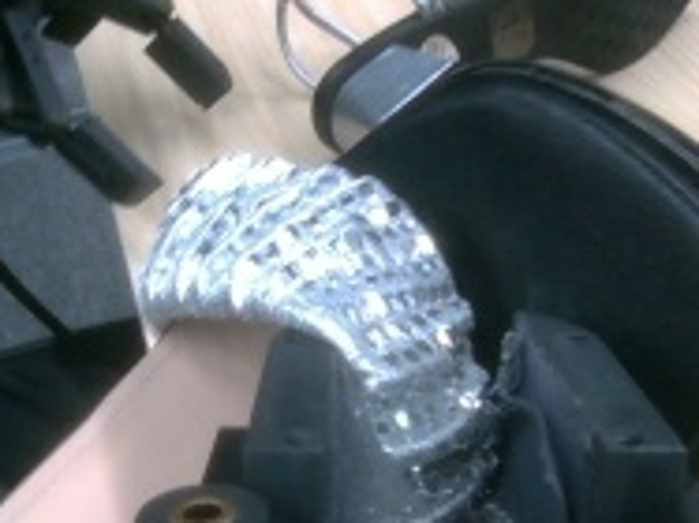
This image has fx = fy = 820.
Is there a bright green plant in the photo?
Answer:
No, there is no bright green plant in view.
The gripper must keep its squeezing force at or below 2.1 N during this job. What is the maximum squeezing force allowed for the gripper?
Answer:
2.1 N
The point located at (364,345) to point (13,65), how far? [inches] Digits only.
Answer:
10.3
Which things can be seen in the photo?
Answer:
A shiny silver studded band, black gripper parts, dark objects, a light wood-look surface
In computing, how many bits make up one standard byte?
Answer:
Eight bits
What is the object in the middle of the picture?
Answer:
It is a shiny, silver, curved band covered in rows of sparkling studs.
